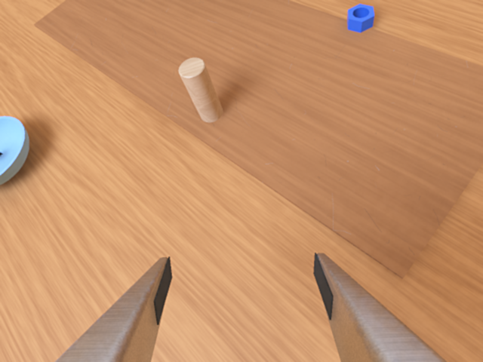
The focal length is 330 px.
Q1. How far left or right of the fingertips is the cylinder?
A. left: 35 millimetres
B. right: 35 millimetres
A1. A. left: 35 millimetres

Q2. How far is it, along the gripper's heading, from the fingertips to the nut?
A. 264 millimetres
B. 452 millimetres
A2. A. 264 millimetres

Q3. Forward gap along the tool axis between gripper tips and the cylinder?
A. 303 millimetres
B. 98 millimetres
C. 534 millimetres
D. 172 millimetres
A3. D. 172 millimetres

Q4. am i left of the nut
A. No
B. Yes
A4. B. Yes

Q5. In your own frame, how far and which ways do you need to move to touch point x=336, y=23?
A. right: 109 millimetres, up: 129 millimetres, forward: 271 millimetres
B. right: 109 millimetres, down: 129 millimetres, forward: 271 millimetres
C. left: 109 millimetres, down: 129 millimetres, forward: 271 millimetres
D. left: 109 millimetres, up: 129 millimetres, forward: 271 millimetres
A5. A. right: 109 millimetres, up: 129 millimetres, forward: 271 millimetres

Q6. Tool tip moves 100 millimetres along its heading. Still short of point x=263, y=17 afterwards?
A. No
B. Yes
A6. B. Yes

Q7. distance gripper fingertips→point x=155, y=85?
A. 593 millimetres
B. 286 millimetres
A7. B. 286 millimetres

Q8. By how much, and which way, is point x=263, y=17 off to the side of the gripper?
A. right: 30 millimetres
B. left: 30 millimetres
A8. A. right: 30 millimetres

